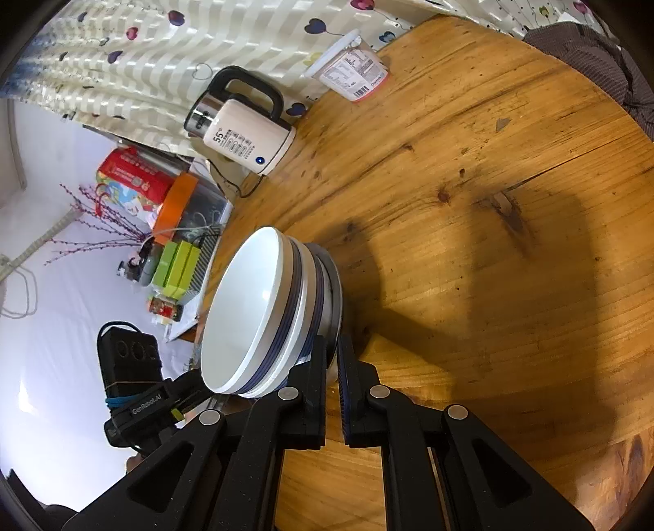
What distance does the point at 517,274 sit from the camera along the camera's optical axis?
100mm

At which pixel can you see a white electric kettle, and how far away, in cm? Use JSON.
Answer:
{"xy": [245, 135], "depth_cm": 45.1}

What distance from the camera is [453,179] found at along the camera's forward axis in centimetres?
14.9

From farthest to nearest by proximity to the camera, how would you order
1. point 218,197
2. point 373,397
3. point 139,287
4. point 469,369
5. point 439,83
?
point 139,287, point 218,197, point 439,83, point 469,369, point 373,397

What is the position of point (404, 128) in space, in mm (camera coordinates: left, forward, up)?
(-77, 210, 148)

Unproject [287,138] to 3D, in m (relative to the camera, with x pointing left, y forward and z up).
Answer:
(0.088, 0.493, 0.308)

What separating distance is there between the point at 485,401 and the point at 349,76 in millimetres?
392

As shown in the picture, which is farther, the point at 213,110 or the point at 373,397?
the point at 213,110

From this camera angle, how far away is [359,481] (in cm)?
11.8

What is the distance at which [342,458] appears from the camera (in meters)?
0.135

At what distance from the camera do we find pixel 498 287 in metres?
0.106

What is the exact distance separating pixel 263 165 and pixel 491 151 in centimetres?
48.9

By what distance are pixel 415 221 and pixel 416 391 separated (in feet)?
0.363

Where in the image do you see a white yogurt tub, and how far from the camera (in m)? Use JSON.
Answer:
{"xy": [352, 70], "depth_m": 0.263}

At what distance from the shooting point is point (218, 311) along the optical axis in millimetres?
188

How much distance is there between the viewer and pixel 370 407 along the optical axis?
0.072m

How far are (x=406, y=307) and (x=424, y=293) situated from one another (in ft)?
0.047

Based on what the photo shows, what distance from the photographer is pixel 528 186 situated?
103 millimetres
